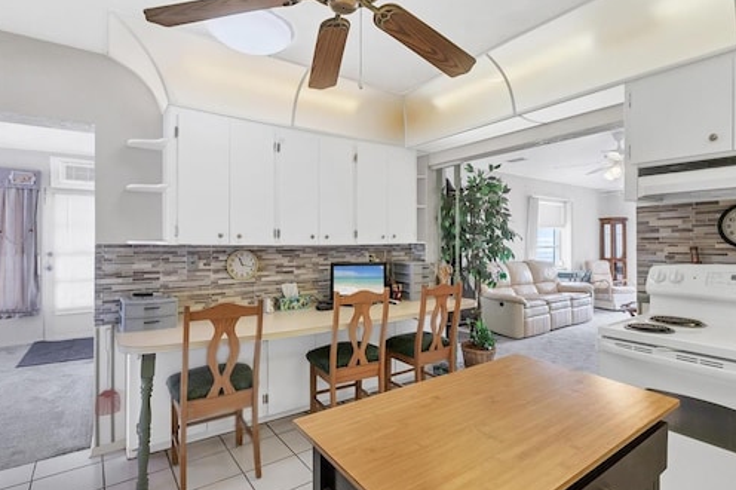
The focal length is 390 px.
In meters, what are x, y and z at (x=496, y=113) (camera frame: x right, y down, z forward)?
(1.00, -1.01, 2.94)

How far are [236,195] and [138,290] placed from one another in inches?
37.7

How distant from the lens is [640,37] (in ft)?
6.89

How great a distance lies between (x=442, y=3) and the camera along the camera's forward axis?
2.23m

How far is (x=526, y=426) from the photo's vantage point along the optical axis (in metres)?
1.08

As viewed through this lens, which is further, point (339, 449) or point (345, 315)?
point (345, 315)

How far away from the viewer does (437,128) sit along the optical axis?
3.47 meters

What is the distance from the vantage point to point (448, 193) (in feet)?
15.6

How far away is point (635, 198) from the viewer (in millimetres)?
2225

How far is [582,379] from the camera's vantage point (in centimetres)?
142

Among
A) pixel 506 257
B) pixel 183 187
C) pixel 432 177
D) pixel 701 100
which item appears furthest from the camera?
pixel 506 257

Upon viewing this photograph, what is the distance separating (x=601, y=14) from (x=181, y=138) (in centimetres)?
276

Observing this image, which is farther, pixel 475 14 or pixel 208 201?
pixel 208 201

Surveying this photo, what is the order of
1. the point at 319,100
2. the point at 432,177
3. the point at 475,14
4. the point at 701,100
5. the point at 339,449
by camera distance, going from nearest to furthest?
the point at 339,449
the point at 701,100
the point at 475,14
the point at 319,100
the point at 432,177

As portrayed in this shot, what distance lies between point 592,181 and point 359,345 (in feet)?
23.3

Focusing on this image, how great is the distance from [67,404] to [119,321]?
149 centimetres

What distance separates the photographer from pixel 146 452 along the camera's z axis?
7.47 ft

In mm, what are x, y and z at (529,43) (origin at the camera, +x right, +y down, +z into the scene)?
(1092, -1356, 2552)

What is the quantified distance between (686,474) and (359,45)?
310 centimetres

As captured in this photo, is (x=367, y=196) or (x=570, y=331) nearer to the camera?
(x=367, y=196)

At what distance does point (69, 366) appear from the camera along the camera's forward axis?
15.1 ft

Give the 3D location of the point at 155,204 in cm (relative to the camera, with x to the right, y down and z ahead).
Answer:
(-154, -30, 296)

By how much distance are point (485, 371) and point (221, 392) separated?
1570 mm
